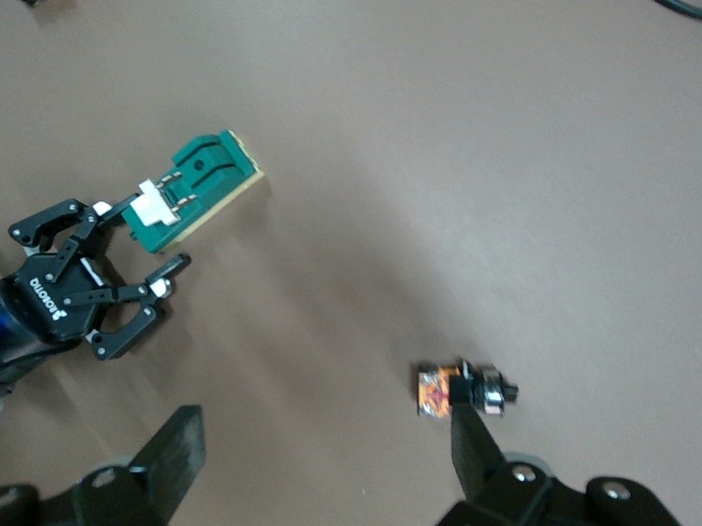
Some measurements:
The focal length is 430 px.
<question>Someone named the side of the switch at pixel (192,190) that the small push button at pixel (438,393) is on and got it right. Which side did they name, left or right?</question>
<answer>right</answer>
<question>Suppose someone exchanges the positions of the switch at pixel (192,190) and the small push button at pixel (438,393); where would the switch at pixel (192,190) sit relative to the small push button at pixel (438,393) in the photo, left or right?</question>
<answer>right</answer>
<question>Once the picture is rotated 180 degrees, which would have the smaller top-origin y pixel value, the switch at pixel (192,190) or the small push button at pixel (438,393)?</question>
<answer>the small push button</answer>
